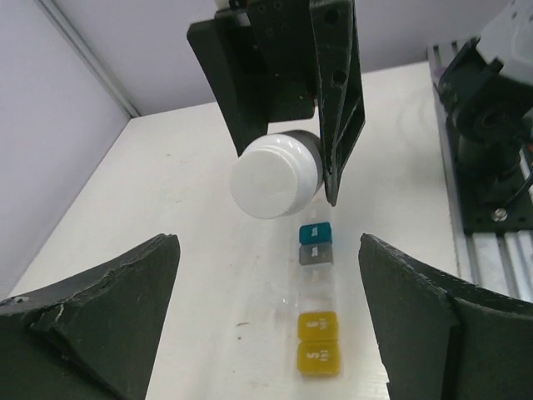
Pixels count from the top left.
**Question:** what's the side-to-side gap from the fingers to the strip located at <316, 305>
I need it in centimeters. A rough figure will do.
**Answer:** right by 6 centimeters

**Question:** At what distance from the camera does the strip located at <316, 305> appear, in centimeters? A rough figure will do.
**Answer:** 37 centimeters

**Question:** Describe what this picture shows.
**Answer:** Black gripper fingers frame the bottom of a view of another black gripper holding a white, round-ended object above a white table, where small teal, grey and yellow pieces lie in a line.

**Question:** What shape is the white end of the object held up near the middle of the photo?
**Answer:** Round, like a short cylinder

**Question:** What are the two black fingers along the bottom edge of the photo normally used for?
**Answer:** They are normally used for gripping and holding objects.

